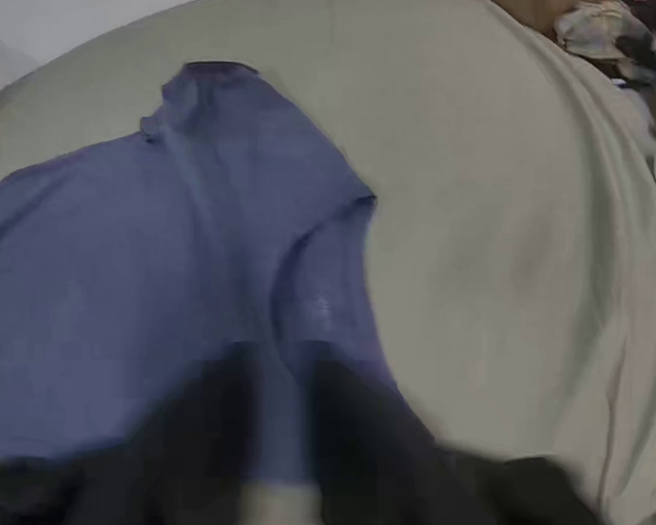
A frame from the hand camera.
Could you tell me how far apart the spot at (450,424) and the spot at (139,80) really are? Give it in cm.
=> 63.8cm
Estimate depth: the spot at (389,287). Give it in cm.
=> 25.0cm
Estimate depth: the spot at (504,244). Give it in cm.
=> 25.6cm
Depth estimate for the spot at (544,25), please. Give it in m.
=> 0.420m
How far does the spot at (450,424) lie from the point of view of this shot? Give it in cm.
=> 20.0cm
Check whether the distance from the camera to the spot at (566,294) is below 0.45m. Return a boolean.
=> true
